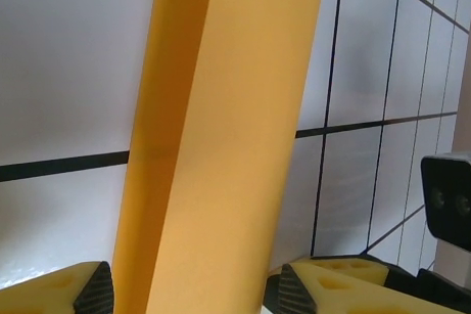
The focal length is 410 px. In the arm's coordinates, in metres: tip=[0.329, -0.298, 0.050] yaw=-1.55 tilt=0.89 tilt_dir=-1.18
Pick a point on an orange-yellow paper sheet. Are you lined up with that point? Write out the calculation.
Orange-yellow paper sheet: pixel (220, 102)
Spot straight below the gripper: (94, 233)
Gap right in the picture ~ 0.045 m
Gap up in the picture ~ 0.037 m
Picture right, in the arm's axes = (cos(yaw), sin(yaw)) = (cos(-1.55), sin(-1.55)) = (0.021, -1.000)
Picture up, in the arm's axes = (-sin(yaw), cos(yaw)) = (1.000, 0.021)
Move = gap right * picture right + gap up * picture up = 0.045 * (0.021, -1.000) + 0.037 * (1.000, 0.021) = (0.038, -0.044) m
Goal = tip + move = (0.329, -0.298) + (0.038, -0.044) = (0.367, -0.342) m
Distance to move = sqrt(0.038**2 + (-0.044)**2) = 0.058 m
Lined up (within 0.02 m)? 0.058 >= 0.02, so no
